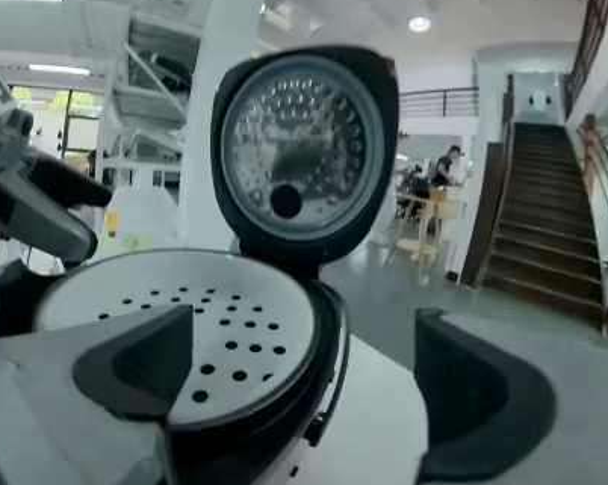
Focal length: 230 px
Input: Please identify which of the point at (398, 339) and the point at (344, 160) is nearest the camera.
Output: The point at (344, 160) is closest.
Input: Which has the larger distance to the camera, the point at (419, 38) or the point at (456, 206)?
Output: That's the point at (419, 38).
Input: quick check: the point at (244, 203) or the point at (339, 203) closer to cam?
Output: It looks like the point at (339, 203) is nearer.
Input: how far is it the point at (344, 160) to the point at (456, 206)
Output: Roughly 210.7 cm in a straight line.
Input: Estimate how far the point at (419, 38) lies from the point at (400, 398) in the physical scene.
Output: About 728.1 cm apart.
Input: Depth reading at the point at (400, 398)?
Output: Close to 32.3 cm.
